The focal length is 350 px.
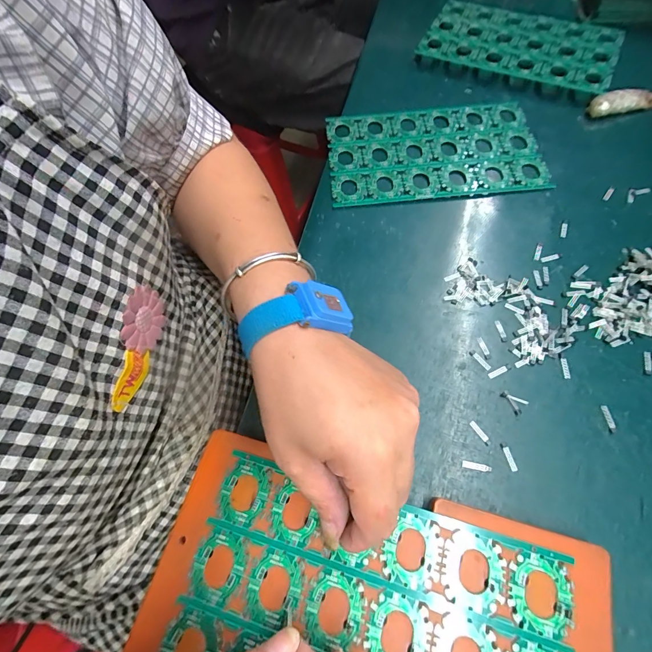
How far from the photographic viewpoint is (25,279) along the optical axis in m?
0.140

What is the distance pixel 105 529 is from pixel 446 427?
25.2 centimetres

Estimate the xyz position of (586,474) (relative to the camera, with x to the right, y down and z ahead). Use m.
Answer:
(0.166, 0.094, 0.222)

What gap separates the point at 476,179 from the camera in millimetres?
331

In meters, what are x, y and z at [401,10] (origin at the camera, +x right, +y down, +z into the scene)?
(0.110, -0.456, 0.489)

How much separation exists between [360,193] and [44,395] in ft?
0.925

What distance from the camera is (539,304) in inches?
10.77

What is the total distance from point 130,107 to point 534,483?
336mm

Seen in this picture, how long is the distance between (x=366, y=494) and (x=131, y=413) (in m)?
0.148

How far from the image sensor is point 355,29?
62.5 centimetres

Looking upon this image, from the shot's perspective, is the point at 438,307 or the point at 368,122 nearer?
the point at 438,307

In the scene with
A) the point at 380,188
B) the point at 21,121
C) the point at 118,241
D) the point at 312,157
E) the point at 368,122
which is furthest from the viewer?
the point at 312,157

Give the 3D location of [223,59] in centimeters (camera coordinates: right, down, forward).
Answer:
(-19.6, -51.1, 65.1)

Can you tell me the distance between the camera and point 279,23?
1.979ft

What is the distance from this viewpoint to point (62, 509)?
0.583ft

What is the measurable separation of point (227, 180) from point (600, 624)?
1.138 feet

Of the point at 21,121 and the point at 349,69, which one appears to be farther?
the point at 349,69

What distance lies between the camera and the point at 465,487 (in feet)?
0.732

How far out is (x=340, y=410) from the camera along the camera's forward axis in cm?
15.7

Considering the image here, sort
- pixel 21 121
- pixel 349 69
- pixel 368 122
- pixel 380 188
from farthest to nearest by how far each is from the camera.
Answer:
1. pixel 349 69
2. pixel 368 122
3. pixel 380 188
4. pixel 21 121

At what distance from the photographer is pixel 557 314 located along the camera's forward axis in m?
0.268

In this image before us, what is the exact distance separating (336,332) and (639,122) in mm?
423

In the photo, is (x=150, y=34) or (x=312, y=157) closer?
(x=150, y=34)
